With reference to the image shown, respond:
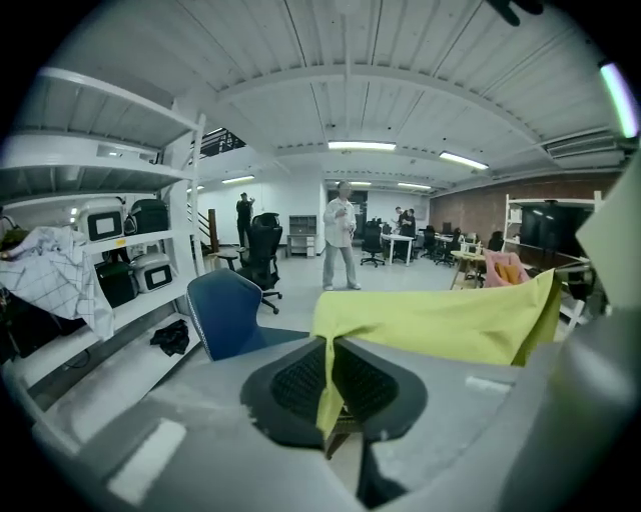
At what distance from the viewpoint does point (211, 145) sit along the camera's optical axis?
320.2 cm

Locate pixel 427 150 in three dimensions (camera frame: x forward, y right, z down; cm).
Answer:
(244.7, 220.5, -240.0)

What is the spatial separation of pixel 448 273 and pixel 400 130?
320.4 centimetres

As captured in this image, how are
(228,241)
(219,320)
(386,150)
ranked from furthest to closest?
(228,241)
(386,150)
(219,320)

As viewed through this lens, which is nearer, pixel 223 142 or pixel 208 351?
pixel 208 351

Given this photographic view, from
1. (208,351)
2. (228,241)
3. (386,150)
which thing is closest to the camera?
(208,351)

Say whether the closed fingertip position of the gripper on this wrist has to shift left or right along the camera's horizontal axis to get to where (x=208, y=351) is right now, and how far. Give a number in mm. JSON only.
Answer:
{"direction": "left", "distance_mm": 402}

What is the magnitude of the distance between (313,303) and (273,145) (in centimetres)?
333.4

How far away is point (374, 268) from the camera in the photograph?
10.989ft

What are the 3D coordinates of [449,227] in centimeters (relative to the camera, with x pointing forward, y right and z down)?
(419.6, 420.1, -114.3)

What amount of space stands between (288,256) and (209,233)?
2.38 m

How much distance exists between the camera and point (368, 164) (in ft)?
12.29

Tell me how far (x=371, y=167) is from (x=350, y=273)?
355.2cm

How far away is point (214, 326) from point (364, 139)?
139.17 inches

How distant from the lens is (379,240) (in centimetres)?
362.4

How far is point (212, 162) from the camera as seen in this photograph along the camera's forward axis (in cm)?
312.6

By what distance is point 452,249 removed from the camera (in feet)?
11.74

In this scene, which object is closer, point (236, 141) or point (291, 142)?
point (291, 142)

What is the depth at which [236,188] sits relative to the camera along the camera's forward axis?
4245 millimetres

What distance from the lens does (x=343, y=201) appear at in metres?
1.99

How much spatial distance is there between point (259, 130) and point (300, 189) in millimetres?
2129

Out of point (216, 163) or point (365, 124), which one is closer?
point (365, 124)

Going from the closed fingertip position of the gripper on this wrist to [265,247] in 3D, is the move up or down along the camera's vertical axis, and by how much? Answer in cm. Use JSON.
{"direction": "up", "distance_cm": 19.1}

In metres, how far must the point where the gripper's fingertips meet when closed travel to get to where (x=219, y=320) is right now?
0.62

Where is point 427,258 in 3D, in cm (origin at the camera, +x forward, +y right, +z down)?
(447.8, 341.0, -8.7)

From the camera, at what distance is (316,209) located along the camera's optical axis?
4260 millimetres

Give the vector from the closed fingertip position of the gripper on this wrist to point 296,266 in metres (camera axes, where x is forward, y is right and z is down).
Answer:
(3.378, -0.665, 0.076)
